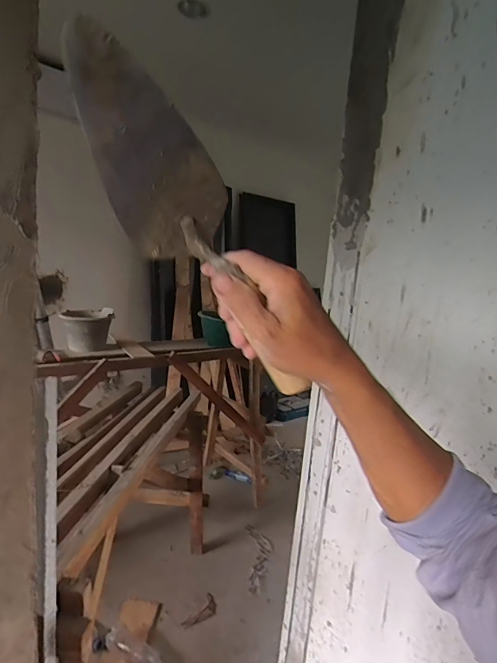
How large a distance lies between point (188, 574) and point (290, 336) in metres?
2.00

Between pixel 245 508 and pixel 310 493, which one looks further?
pixel 245 508

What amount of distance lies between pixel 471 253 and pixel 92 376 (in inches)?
59.63

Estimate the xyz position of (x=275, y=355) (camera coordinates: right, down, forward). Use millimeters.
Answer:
(20, 18, 292)

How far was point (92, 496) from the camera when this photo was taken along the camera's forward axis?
105.0cm

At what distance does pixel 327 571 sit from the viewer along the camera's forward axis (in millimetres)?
1120

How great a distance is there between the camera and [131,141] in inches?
10.72

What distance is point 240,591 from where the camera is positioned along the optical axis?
178.5 centimetres

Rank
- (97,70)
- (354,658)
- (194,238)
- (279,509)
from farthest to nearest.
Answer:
1. (279,509)
2. (354,658)
3. (194,238)
4. (97,70)

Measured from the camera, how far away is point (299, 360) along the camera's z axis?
291mm

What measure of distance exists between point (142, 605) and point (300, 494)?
3.222ft

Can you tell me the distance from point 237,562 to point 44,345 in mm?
1460

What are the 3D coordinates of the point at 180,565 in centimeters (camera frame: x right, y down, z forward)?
(-33.5, 115.0, 190.7)

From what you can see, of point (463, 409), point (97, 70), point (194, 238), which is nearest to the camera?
point (97, 70)

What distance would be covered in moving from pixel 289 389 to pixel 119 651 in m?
1.58

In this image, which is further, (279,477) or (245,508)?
(279,477)

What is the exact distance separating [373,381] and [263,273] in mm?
128

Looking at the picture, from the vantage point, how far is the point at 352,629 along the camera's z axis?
105.4 centimetres

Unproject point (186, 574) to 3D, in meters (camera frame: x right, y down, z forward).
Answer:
(-0.302, 1.174, 1.878)

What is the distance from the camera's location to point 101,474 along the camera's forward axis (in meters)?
1.11

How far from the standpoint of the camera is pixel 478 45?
2.192 ft

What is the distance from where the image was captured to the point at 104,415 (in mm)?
1573

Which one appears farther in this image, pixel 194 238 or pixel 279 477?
pixel 279 477
